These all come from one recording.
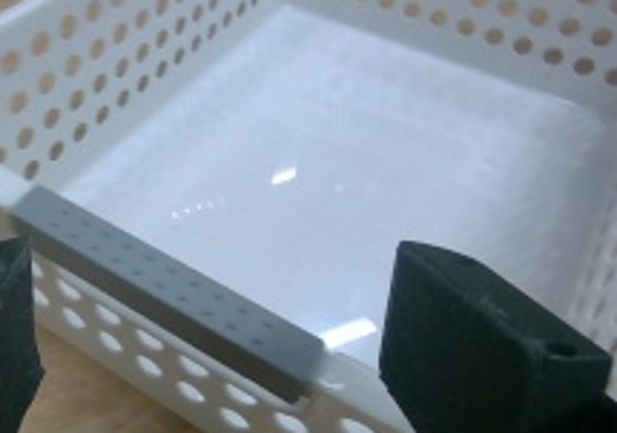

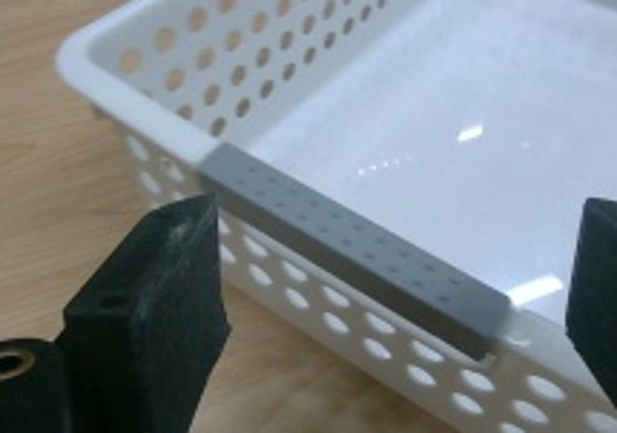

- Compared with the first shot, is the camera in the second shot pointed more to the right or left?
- Left.
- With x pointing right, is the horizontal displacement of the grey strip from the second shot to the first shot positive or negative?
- Negative.
